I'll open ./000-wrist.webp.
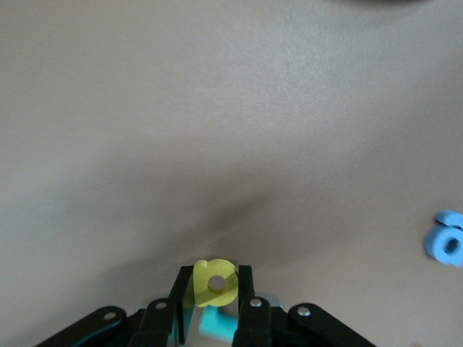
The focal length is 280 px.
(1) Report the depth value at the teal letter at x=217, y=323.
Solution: 17.9 cm
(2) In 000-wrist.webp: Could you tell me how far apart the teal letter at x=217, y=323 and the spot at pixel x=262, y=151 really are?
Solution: 11.3 cm
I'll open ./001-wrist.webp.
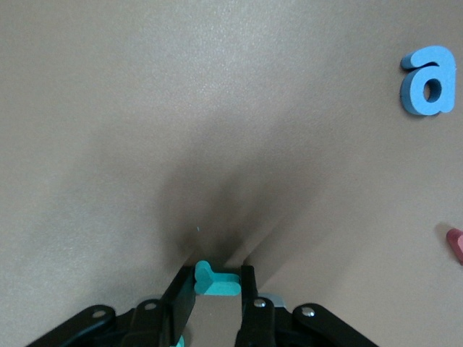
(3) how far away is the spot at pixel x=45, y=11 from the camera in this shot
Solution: 12.6 cm
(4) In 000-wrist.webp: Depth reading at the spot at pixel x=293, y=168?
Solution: 17.2 cm
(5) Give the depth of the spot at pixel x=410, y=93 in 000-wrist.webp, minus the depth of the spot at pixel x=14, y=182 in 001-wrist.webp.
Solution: 2.9 cm
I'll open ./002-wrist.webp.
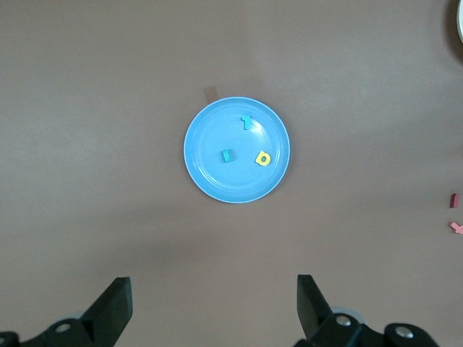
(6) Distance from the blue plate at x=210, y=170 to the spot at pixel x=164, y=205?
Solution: 11.8 cm
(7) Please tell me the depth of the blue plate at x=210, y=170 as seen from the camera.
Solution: 54.5 cm
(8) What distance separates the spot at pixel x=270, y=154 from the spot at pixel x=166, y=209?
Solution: 23.3 cm
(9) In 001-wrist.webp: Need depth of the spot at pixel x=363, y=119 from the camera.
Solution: 14.8 cm
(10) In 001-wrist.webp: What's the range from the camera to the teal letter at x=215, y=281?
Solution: 14.7 cm
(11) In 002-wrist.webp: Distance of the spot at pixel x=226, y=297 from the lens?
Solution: 58.3 cm
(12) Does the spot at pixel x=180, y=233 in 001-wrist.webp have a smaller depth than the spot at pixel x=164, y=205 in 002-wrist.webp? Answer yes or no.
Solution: yes
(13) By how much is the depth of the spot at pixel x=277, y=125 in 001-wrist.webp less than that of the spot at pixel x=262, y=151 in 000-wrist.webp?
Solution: 2.4 cm
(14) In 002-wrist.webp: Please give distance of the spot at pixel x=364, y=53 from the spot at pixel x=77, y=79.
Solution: 54.5 cm
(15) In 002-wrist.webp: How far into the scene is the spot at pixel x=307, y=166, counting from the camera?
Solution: 54.7 cm
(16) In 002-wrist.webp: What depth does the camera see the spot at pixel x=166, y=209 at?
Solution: 56.2 cm
